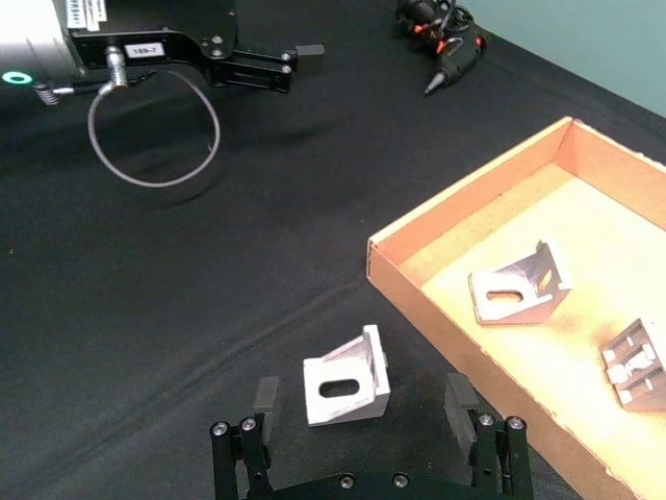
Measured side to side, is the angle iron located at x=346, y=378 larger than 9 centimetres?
No
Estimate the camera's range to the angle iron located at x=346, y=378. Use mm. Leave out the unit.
221
